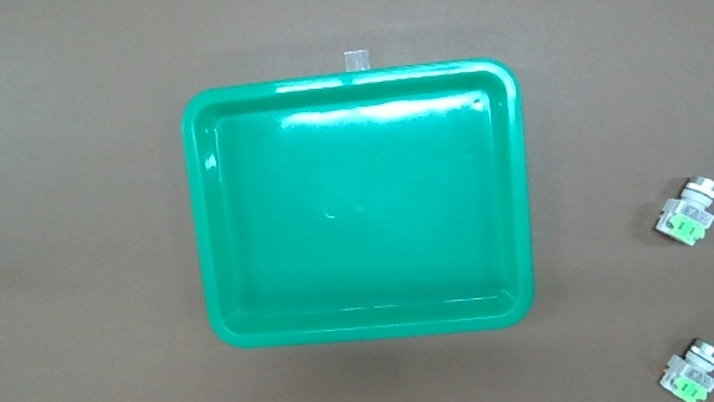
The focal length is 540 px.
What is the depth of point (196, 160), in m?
0.53
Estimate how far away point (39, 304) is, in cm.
59.6
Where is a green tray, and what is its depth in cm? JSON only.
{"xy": [362, 208], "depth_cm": 55.9}
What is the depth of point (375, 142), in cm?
54.8
